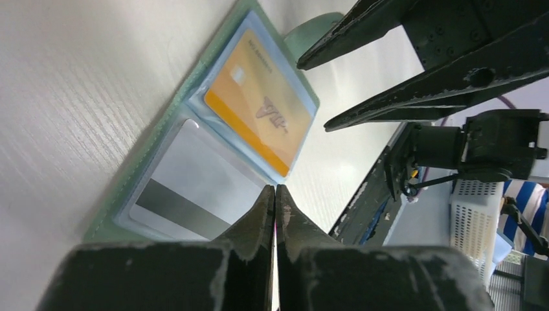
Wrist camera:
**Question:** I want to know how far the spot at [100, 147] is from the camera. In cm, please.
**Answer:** 11.8 centimetres.

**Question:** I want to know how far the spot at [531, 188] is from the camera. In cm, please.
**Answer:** 129.5 centimetres.

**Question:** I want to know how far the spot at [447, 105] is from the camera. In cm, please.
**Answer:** 16.0 centimetres.

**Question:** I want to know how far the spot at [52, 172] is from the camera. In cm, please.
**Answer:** 10.6 centimetres.

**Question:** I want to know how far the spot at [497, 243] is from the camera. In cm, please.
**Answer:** 81.3 centimetres.

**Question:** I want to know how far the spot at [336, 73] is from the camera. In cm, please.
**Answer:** 25.7 centimetres.

